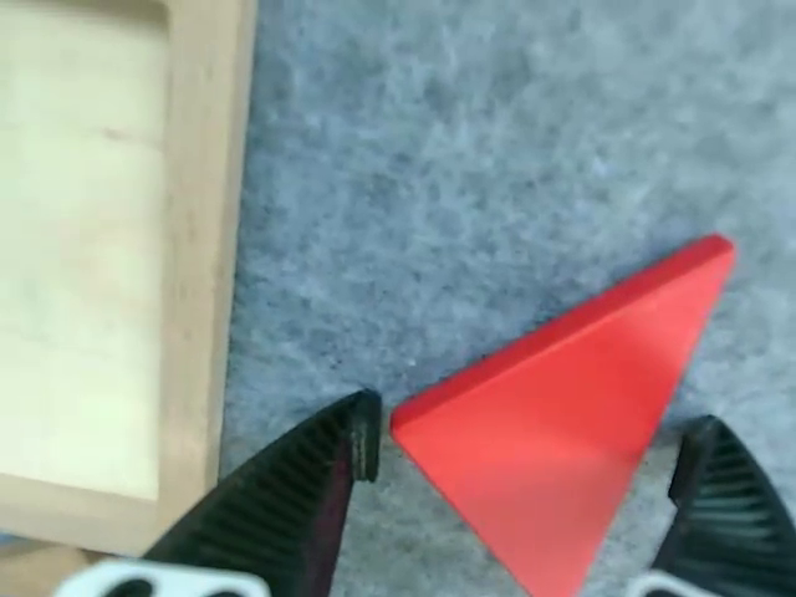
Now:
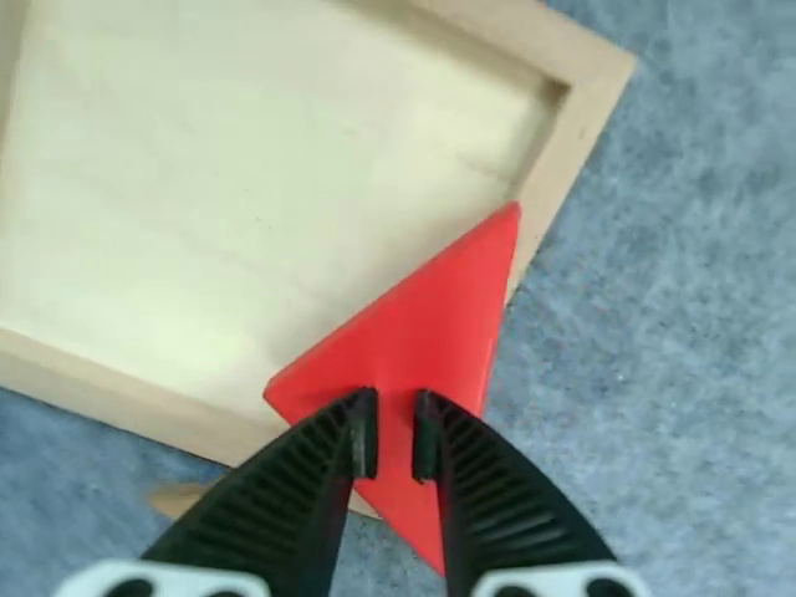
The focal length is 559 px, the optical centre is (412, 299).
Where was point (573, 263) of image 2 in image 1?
[308, 234]
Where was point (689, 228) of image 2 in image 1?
[438, 161]
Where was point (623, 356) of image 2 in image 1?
[413, 333]
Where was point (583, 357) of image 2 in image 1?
[367, 341]
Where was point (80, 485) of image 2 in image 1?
out of view
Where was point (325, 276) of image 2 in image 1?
[19, 307]
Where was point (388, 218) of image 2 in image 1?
[55, 224]
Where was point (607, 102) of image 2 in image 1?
[228, 18]
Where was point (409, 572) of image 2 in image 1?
out of view
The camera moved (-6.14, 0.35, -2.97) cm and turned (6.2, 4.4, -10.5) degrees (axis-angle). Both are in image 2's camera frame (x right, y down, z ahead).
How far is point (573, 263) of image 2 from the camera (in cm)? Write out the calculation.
In image 1: (308, 234)
Lens distortion: small
Without the rotation = (308, 234) rotated by (-6.2, -4.4, 10.5) degrees = (272, 272)
Disparity in x = 272 - 573 = -301 px
Pixels from centre = 272 - 412 = -140 px
Depth = (focal length · move right - pixels from centre · move ahead) / disparity = (559 · (-6.14) - (-140) · (-2.97)) / (-301) = (-3432.26 - 415.8) / (-301) = -3848.06 / (-301) = 12.8 cm
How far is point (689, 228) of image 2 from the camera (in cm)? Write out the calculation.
In image 1: (438, 161)
Lens distortion: small
Without the rotation = (438, 161) rotated by (-6.2, -4.4, 10.5) degrees = (414, 227)
Disparity in x = 414 - 689 = -275 px
Pixels from centre = 414 - 412 = 2 px
Depth = (focal length · move right - pixels from centre · move ahead) / disparity = (559 · (-6.14) - 2 · (-2.97)) / (-275) = (-3432.26 - (-5.94)) / (-275) = -3426.32 / (-275) = 12.5 cm
